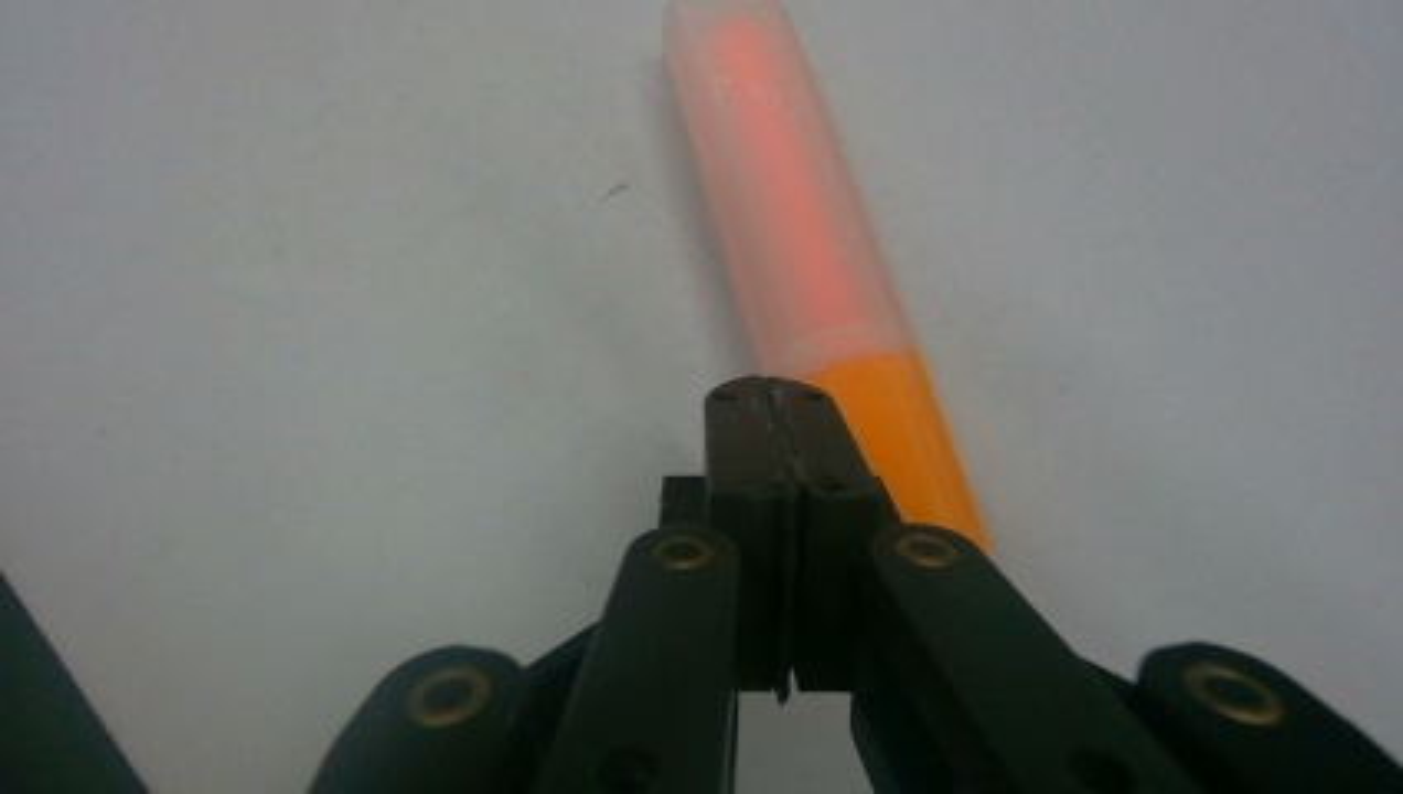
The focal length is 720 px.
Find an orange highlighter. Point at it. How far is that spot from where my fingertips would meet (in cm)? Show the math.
Where the fingertips would meet: at (757, 437), depth ≈ 11.2 cm
Orange highlighter: at (822, 306), depth ≈ 12.2 cm
Forward = object depth - fingertip depth = 12.2 - 11.2 = 1.0 cm
Right of the fingertips ≈ 1.2 cm
Down from the fingertips ≈ -2.2 cm
Distance = √(forward² + right² + down²) = √(1.0² + 1.2² + (-2.2)²) = 2.7 cm
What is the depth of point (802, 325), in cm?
12.2
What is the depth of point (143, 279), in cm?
13.3
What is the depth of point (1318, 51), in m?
0.16
